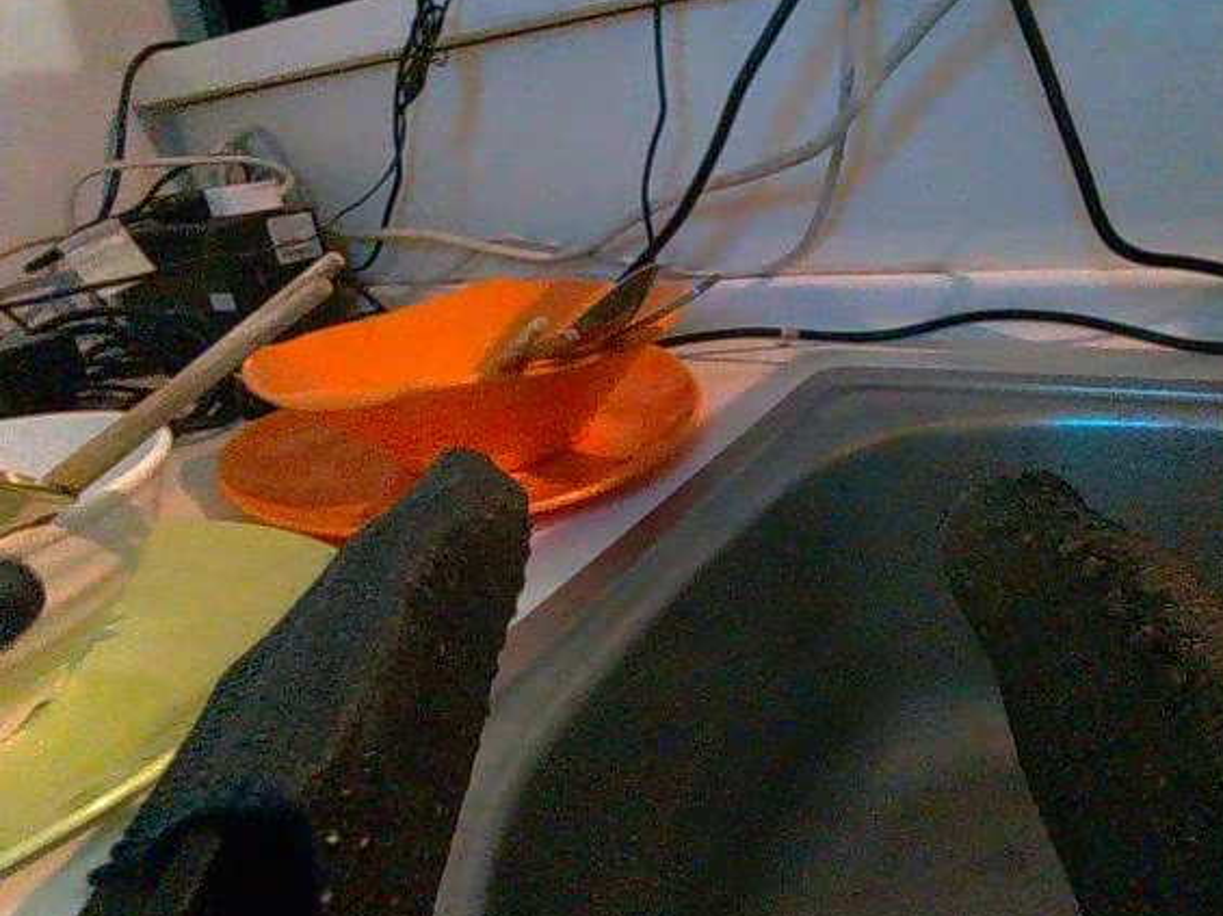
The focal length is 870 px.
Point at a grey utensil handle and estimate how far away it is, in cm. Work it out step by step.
Location: (89, 464)
Edges: (61, 484), (343, 263)
Span in pixels = √((343 - 61)² + (484 - 263)²) = 358 px
True span ≈ 8.1 cm
Distance = focal length · true span / span in pixels = 870 · 8.1 / 358 = 19.7 cm
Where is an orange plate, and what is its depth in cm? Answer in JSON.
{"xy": [299, 475], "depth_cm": 39.7}
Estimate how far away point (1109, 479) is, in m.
0.368
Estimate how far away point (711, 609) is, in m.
0.303
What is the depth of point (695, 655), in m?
0.293
